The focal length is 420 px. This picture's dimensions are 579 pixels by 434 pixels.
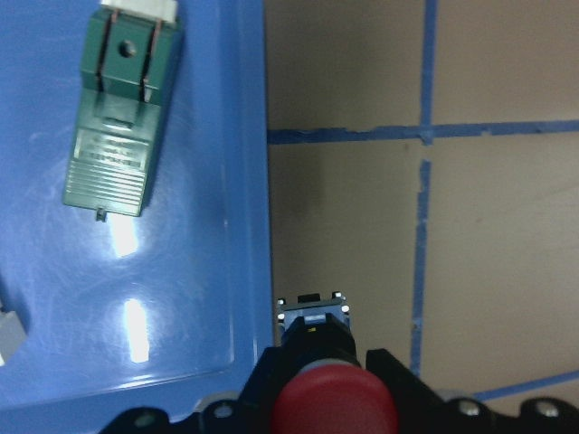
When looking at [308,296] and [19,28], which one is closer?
[308,296]

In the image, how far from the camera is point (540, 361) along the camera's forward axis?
15.17 inches

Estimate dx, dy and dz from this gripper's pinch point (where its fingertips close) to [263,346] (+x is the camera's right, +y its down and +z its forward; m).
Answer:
(-0.032, 0.030, 0.125)

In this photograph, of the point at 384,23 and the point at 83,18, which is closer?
the point at 83,18

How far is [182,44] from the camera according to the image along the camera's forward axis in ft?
0.854

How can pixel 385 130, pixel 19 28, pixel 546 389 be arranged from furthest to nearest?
pixel 546 389 → pixel 385 130 → pixel 19 28

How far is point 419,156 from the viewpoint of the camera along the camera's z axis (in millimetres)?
318

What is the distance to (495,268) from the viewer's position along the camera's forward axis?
0.353 meters

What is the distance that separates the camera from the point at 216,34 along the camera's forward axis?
265mm

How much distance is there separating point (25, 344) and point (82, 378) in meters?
0.043

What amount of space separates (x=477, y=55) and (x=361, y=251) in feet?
0.560

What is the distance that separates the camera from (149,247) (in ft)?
0.919

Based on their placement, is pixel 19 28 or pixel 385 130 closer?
pixel 19 28

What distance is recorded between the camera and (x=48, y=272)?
0.268m

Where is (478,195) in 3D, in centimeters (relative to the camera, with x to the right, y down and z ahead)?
(14.9, -1.8, 33.6)

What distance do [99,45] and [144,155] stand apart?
2.37 inches

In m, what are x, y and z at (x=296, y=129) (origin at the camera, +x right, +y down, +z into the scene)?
(0.003, -0.062, 0.291)

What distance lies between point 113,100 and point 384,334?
258 millimetres

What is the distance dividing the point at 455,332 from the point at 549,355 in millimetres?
109

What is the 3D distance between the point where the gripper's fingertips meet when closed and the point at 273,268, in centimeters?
14.8

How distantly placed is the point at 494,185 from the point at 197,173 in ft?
0.766

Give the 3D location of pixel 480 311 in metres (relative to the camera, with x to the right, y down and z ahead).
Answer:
(0.161, 0.079, 0.358)

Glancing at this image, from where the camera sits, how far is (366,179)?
1.020ft

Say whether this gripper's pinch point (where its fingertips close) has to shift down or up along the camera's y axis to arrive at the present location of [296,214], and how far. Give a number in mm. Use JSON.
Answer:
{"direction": "up", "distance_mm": 60}

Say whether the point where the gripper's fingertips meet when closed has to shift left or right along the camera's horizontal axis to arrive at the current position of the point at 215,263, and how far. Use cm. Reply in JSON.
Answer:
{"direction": "left", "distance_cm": 6.5}

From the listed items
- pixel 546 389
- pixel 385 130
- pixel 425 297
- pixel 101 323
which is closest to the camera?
pixel 101 323

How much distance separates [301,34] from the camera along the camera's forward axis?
0.281 m
